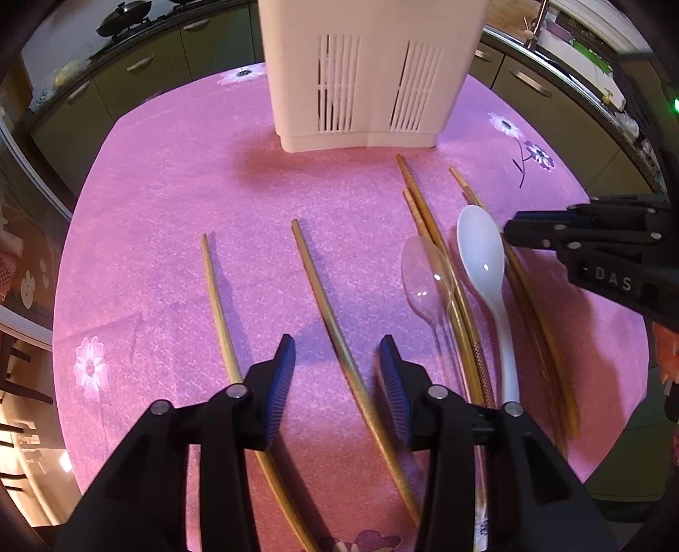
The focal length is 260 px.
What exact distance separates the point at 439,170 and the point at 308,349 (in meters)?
0.166

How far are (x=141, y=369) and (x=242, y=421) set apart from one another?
0.321ft

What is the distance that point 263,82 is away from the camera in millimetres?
244

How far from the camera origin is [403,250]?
15.3 cm

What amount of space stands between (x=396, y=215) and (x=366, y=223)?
0.87 inches

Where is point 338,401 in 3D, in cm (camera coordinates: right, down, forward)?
(0.1, 6.0, 11.9)

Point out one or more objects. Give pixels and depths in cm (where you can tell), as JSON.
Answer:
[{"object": "wok", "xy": [125, 18]}, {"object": "white slotted utensil holder", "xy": [364, 71], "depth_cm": 12.3}, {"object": "white spoon", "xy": [484, 263], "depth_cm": 14.3}, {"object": "clear plastic spoon", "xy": [424, 276]}]

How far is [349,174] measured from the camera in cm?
17.6

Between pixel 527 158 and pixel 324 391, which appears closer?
pixel 324 391

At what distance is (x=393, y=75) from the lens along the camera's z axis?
126 mm

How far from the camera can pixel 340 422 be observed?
4.50 inches

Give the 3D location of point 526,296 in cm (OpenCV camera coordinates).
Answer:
(12.9, 1.2, 14.4)

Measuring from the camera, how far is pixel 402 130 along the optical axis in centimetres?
17.3

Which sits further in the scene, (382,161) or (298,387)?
(382,161)

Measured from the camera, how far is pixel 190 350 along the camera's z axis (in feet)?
0.403

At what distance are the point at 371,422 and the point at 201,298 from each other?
0.113 meters

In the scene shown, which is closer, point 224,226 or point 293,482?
point 293,482

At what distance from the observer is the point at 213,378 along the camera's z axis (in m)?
0.118
